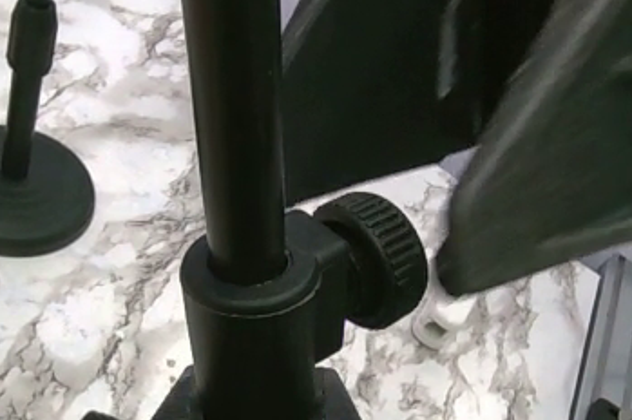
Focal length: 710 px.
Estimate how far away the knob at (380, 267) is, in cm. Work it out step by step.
Real span ≈ 2.1 cm
Edge pixels: (357, 193), (397, 319)
Span in pixels = sqrt((397 - 357)^2 + (319 - 193)^2) = 132 px
Depth = focal length * real span / span in pixels = 710 * 2.1 / 132 = 11.3 cm
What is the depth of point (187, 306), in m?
0.098
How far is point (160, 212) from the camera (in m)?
0.531
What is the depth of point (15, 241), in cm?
45.0
